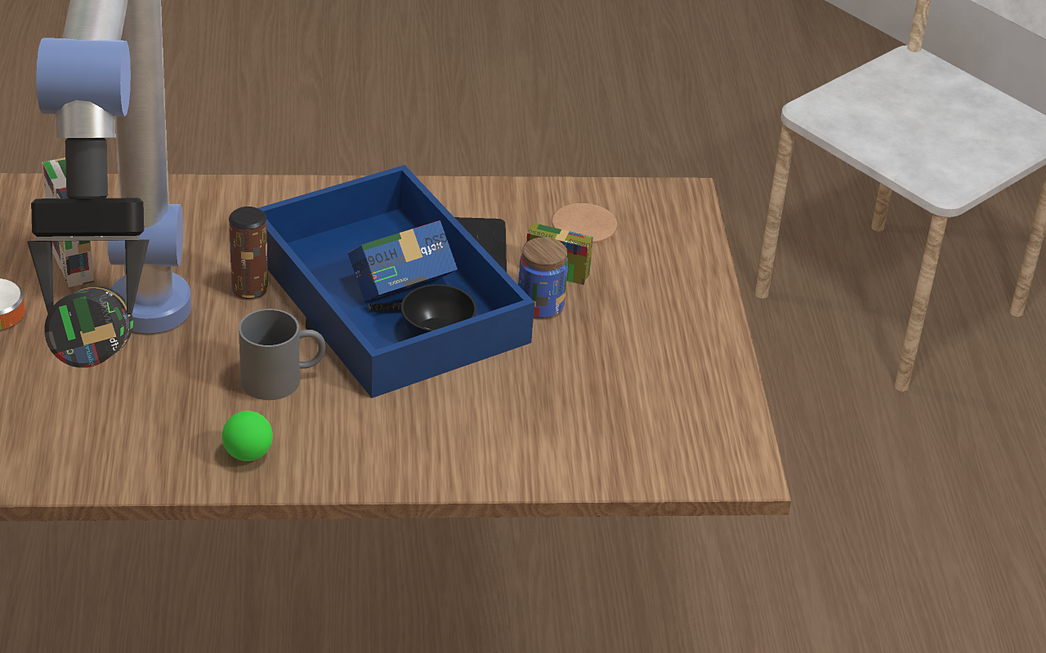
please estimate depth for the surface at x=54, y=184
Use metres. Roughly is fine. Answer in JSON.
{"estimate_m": 3.0}

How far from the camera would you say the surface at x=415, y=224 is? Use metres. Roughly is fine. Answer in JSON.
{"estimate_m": 3.2}

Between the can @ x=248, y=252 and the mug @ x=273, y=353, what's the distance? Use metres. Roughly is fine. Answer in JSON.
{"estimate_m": 0.2}

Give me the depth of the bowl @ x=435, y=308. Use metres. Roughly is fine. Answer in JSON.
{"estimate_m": 3.0}

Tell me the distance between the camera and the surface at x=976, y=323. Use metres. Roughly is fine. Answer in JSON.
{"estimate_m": 4.4}

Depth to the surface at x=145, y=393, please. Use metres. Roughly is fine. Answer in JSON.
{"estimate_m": 2.9}

